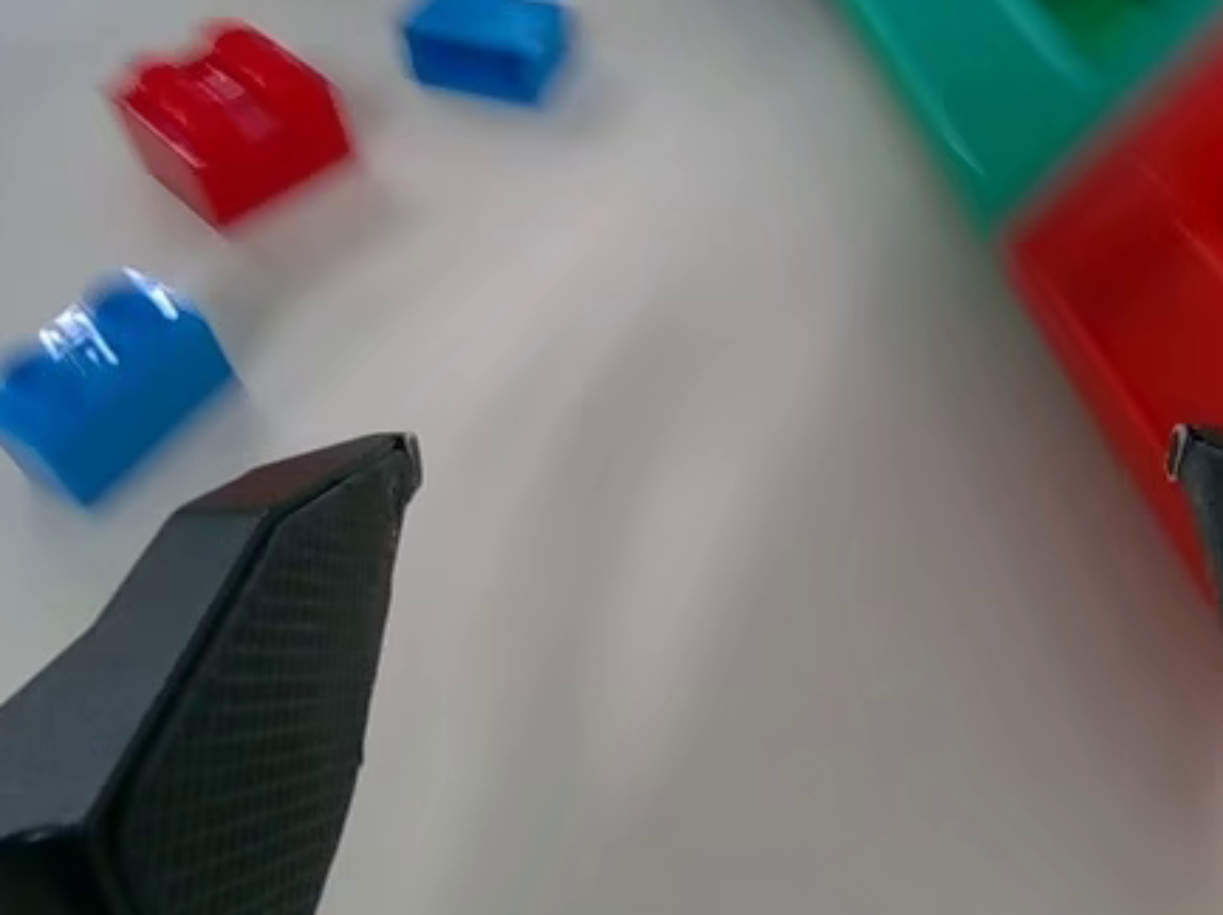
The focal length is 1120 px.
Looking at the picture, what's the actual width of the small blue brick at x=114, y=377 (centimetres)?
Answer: 3.4 cm
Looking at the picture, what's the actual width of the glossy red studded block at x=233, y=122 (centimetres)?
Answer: 3.9 cm
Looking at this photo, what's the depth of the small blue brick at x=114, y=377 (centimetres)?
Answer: 16.9 cm
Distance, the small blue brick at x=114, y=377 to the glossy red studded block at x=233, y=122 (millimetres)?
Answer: 61 mm
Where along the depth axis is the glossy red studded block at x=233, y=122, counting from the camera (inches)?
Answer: 8.2 in
